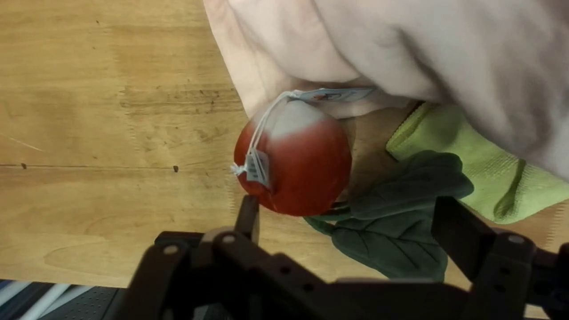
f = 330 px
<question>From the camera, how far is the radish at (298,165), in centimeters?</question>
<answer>Approximately 18.8 centimeters.</answer>
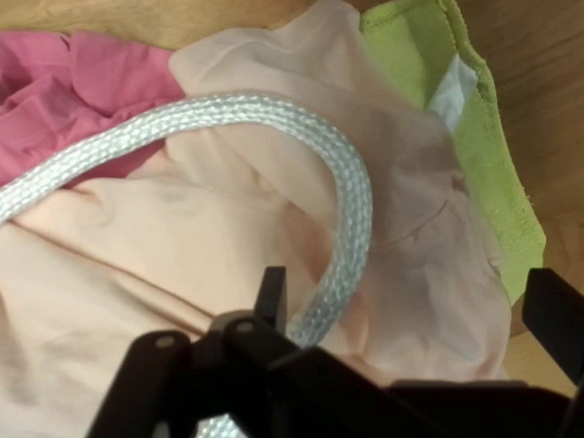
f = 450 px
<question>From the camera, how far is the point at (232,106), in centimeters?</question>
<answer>Approximately 19.8 centimeters.</answer>
